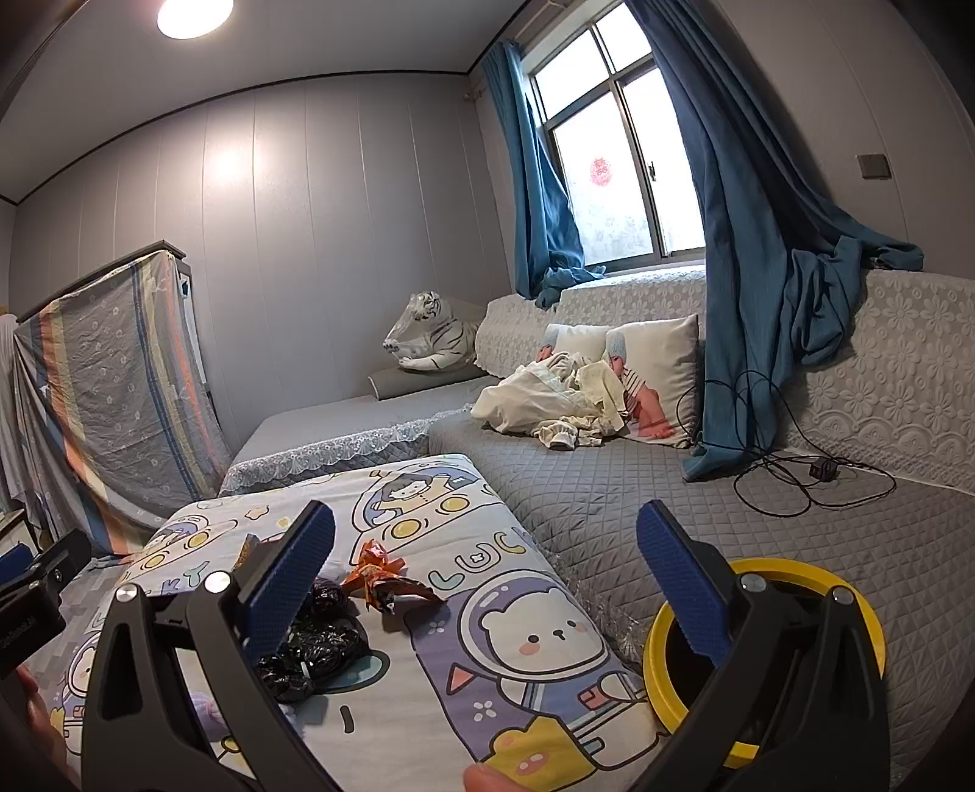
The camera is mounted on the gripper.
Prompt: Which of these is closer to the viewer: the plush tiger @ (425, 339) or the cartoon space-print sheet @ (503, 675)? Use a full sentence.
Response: Of the cartoon space-print sheet @ (503, 675) and the plush tiger @ (425, 339), the one nearer the lens is the cartoon space-print sheet.

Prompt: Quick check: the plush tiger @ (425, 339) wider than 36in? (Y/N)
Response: N

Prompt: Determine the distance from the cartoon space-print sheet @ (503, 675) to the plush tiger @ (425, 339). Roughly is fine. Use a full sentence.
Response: The straight-line distance between the cartoon space-print sheet @ (503, 675) and the plush tiger @ (425, 339) is 2.21m.

